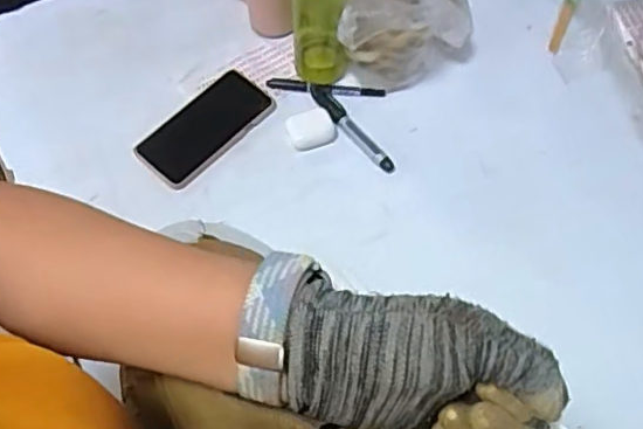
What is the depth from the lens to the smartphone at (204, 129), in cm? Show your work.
Edges: (154, 172), (256, 84)
Physical span across the line of sight ≈ 15.9 cm
Span in pixels = √((256 - 154)² + (172 - 84)²) = 135 px
Focal length ≈ 680 px
Distance = focal length · physical span / span in pixels = 680 · 15.9 / 135 = 80.1 cm
